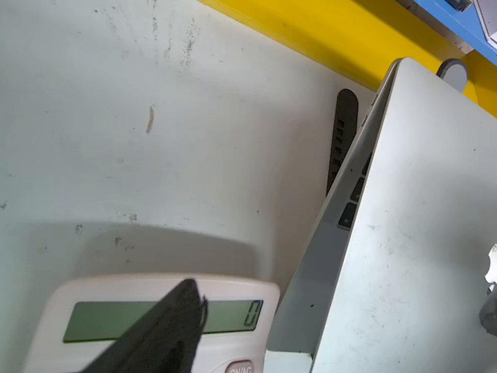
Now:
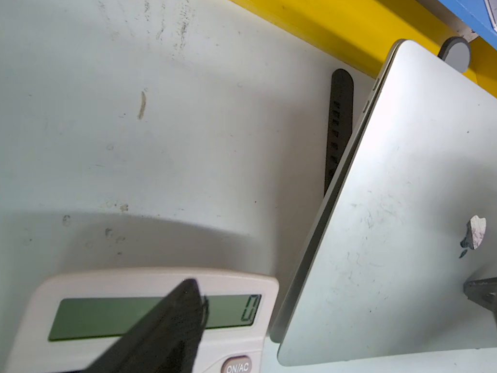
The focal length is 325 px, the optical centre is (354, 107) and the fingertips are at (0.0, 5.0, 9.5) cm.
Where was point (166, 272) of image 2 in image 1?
[170, 277]
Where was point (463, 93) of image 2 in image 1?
[465, 111]
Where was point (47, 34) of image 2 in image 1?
[62, 54]
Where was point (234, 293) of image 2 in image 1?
[236, 298]
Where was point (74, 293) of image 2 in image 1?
[87, 296]
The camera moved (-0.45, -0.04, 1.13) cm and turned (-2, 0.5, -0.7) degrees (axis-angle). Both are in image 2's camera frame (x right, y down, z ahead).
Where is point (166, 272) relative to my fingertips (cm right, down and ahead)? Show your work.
Match in image 1: (170, 277)
Lens distortion: small
With the camera's turn undone = (170, 277) rotated by (2, -0.5, 0.7) degrees = (167, 261)
Disparity in y = 261 - 272 = -11 px
Pixels from centre = 261 - 107 = 154 px
Depth = (focal length × move down - pixels from centre × move ahead) / disparity = (325 × (-0.04) - 154 × 1.13) / (-11) = (-13 - 174.02) / (-11) = -187.02 / (-11) = 17.0 cm
Right of the camera ≈ -9.9 cm
Down from the camera ≈ 8.1 cm
From the fingertips = (right, down, depth) - fingertips = (-9.9, 8.1, 17.0) - (0.0, 5.0, 9.5) = (-9.9, 3.1, 7.5) cm
Is that point where the fingertips would close? no
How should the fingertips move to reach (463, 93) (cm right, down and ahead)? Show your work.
Match in image 1: (465, 111)
Lens distortion: small
With the camera's turn undone = (465, 111) rotated by (2, -0.5, 0.7) degrees = (462, 101)
Disparity in y = 101 - 93 = 8 px, too small to triangulate
Depth ≈ 24.2 cm
Right of the camera = (x - centre x) × depth / focal length = (463 - 354) × 24.2 / 325 = 8.1 cm
Down from the camera = (y - centre y) × depth / focal length = (93 - 107) × 24.2 / 325 = -1.0 cm
From the fingertips = (right, down, depth) - fingertips = (8.1, -1.0, 24.2) - (0.0, 5.0, 9.5) = (8.1, -6.0, 14.7) cm
Is that point where the fingertips would close? no
